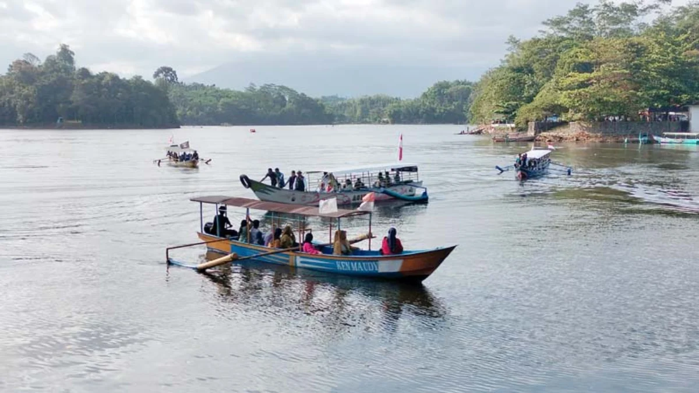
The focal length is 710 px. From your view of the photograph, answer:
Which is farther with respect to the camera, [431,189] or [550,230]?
[431,189]

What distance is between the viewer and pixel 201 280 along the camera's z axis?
885 inches

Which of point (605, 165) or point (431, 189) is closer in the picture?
point (431, 189)

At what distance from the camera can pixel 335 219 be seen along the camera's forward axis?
33.6 meters

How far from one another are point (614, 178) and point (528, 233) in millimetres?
25389

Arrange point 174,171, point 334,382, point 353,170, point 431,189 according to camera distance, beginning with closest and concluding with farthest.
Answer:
point 334,382, point 353,170, point 431,189, point 174,171

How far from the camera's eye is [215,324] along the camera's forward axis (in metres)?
18.2

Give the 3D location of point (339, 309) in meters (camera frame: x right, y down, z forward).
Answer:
(-0.28, 3.06, 19.27)

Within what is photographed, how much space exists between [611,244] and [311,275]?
12.5m

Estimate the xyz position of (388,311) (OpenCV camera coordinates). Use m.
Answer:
(1.05, 3.07, 19.09)

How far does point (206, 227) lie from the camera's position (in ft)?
87.1

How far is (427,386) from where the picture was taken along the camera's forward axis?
14367 mm

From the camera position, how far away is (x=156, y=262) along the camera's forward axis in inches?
982

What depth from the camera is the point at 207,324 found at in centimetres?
1817

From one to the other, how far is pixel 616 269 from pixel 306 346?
12202mm

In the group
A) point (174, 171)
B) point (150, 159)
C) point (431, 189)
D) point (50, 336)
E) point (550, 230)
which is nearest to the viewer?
point (50, 336)

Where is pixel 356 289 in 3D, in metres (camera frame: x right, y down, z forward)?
(0.22, 2.74, 21.09)

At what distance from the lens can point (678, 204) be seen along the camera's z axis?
38844 mm

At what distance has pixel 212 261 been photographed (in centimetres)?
2262

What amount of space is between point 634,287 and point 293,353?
36.6 feet

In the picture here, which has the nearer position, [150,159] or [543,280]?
[543,280]

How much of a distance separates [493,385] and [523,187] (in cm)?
3500

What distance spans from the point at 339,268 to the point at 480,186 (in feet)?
93.2
